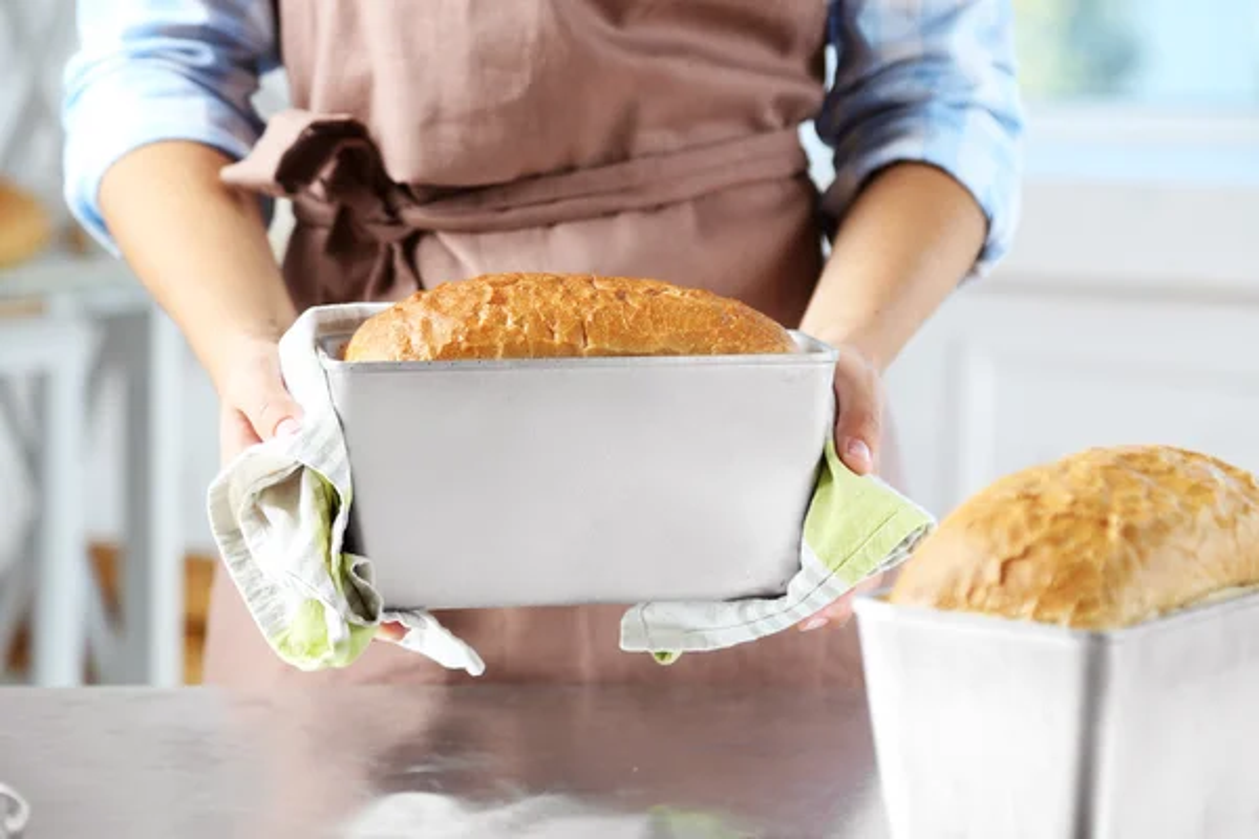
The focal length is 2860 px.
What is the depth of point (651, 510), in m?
1.33
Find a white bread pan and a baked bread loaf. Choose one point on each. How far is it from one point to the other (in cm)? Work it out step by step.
White bread pan: at (582, 475), depth ≈ 131.5 cm
Baked bread loaf: at (563, 321), depth ≈ 134.0 cm
Offset in the image plane ≈ 7.2 cm
Depth offset = 134.0 - 131.5 = 2.5 cm
Total distance = √(offset in the image plane² + depth offset²) = √(7.2² + 2.5²) = 7.6 cm
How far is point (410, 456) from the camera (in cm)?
130.4
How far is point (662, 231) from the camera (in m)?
1.74
